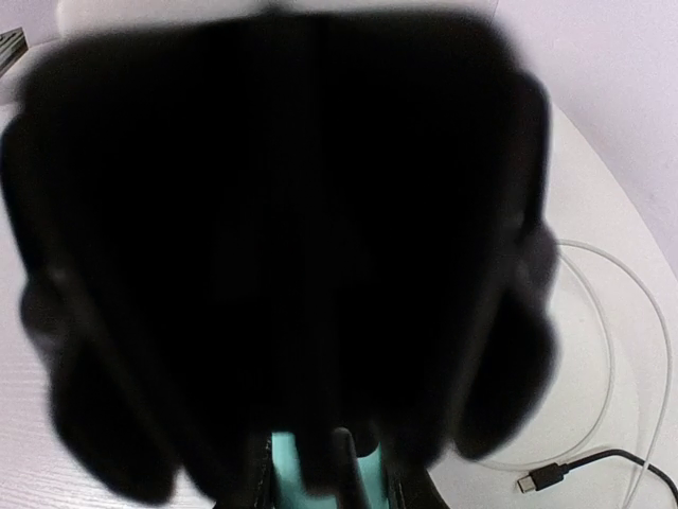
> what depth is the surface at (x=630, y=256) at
Close to 9.0 in.
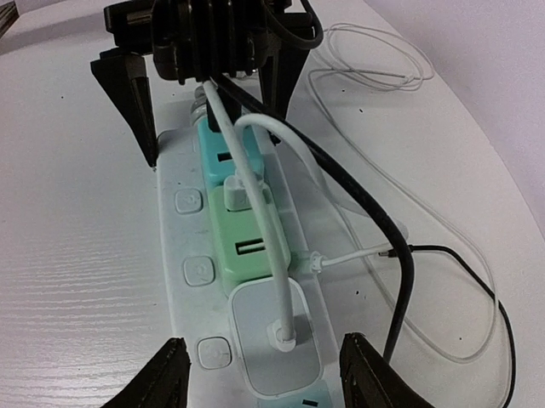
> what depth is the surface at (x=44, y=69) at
Close to 10.4 in.
